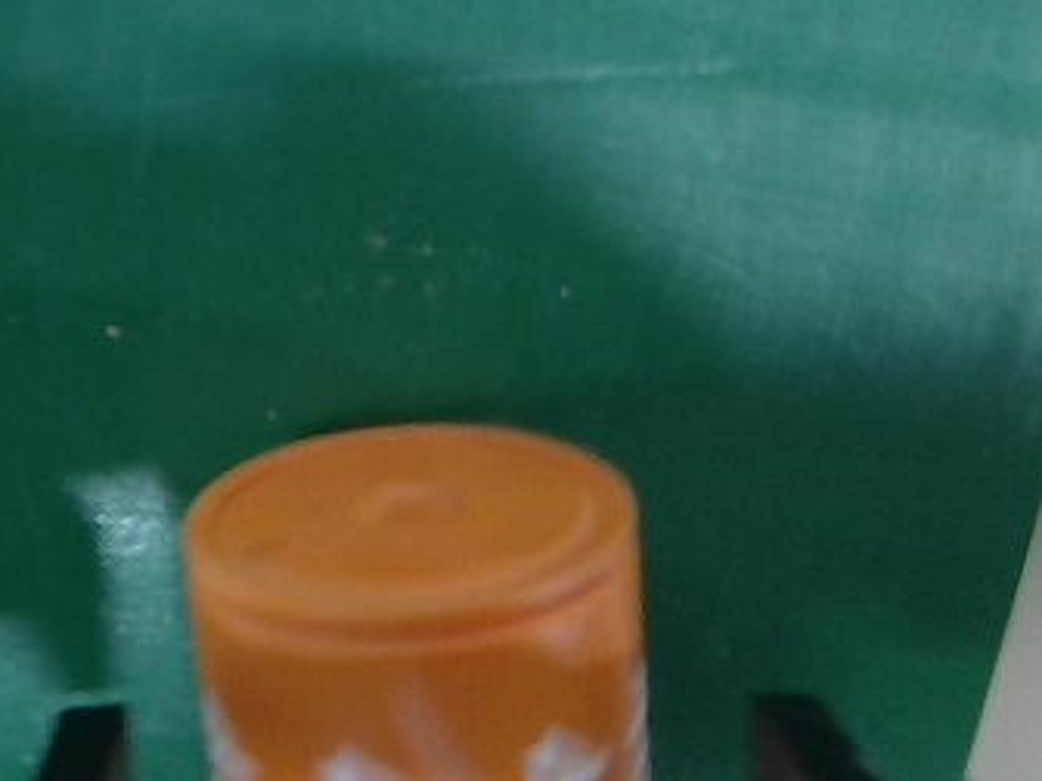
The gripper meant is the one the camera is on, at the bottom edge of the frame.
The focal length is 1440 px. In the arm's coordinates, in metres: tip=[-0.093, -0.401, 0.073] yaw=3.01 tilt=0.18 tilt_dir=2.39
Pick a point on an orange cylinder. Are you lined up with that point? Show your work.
Orange cylinder: pixel (414, 596)
Spot straight below the gripper: (433, 768)
Offset right in the picture ≈ -0.006 m
Offset up in the picture ≈ 0.028 m
Picture right, in the arm's axes = (cos(yaw), sin(yaw)) = (cos(3.01), sin(3.01)) = (-0.991, 0.131)
Picture up, in the arm's axes = (-sin(yaw), cos(yaw)) = (-0.131, -0.991)
Move = offset right × picture right + offset up × picture up = -0.006 × (-0.991, 0.131) + 0.028 × (-0.131, -0.991) = (0.002, -0.029) m
Target = tip + move = (-0.093, -0.401) + (0.002, -0.029) = (-0.091, -0.430) m
Length of the move = √(0.002² + (-0.029)²) = 0.029 m
Lined up (within 0.02 m)? 0.029 ≥ 0.02, so no
